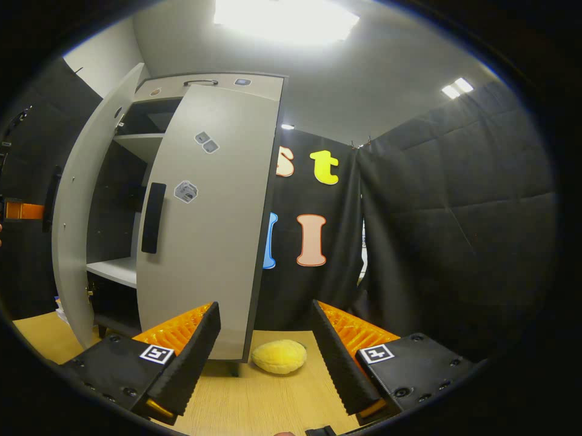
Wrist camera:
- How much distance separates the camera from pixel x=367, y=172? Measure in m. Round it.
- Approximately 1.11 metres
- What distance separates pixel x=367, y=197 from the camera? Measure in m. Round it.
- Approximately 1.08 metres
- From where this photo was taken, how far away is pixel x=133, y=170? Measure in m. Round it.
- Approximately 0.51 metres
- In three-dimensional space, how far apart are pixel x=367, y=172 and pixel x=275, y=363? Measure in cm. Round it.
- Approximately 118 centimetres
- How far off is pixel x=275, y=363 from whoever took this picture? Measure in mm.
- Approximately 455 millimetres
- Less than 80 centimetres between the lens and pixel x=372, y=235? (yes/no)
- No
